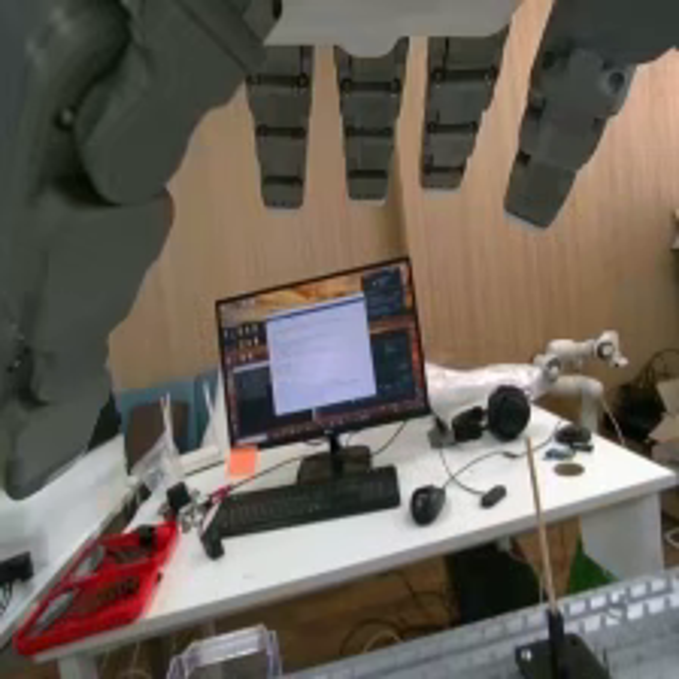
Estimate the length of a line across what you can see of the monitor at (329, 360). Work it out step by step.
Real span ≈ 51.3 cm
Edges: (225, 375), (420, 348)
Span in pixels = √((420 - 225)² + (375 - 348)²) = 197 px
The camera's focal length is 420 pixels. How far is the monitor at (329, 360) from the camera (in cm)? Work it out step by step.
Distance = focal length × real span / span in pixels = 420 × 51.3 / 197 = 109.4 cm
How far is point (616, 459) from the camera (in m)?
0.863
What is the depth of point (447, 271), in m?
2.494
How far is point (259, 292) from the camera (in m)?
1.105
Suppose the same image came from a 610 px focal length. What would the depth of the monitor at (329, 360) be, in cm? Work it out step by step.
Distance = focal length × real span / span in pixels = 610 × 51.3 / 197 = 158.8 cm
